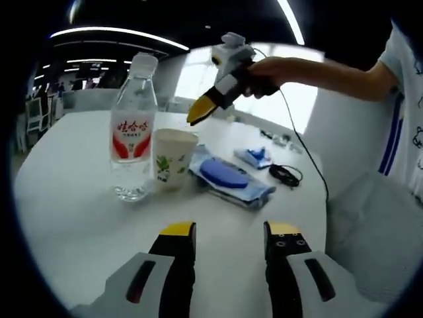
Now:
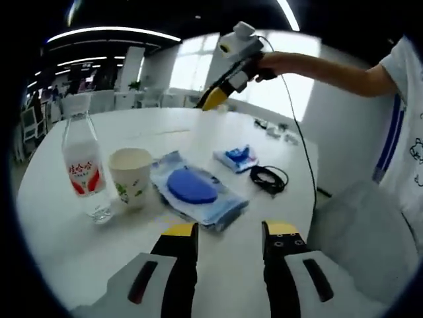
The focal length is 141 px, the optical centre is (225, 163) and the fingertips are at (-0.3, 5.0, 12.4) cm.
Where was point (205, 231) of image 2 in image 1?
[243, 209]
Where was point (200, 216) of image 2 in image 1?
[238, 197]
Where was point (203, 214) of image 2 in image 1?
[240, 195]
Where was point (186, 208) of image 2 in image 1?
[224, 189]
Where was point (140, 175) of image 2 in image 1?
[187, 150]
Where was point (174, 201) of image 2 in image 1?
[211, 183]
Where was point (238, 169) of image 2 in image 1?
[259, 166]
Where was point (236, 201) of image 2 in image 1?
[265, 187]
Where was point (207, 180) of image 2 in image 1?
[235, 171]
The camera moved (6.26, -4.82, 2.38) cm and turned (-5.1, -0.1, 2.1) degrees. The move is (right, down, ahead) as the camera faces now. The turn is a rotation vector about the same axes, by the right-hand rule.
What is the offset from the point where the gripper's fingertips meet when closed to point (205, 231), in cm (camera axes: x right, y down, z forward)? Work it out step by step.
In image 1: (243, 209)
Lens distortion: too large to triangulate
Estimated depth ≈ 19.1 cm
Right of the camera ≈ -2.9 cm
Down from the camera ≈ 10.2 cm
Offset = (right, down, depth) − fingertips = (-2.9, 10.2, 19.1) − (-0.3, 5.0, 12.4) = (-2.6, 5.2, 6.7) cm
Between the fingers? no
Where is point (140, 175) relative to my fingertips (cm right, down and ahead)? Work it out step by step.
In image 1: (187, 150)
Lens distortion: too large to triangulate
Estimated depth ≈ 16.2 cm
Right of the camera ≈ -11.3 cm
Down from the camera ≈ 1.6 cm
Offset = (right, down, depth) − fingertips = (-11.3, 1.6, 16.2) − (-0.3, 5.0, 12.4) = (-11.0, -3.4, 3.8) cm
Between the fingers? no
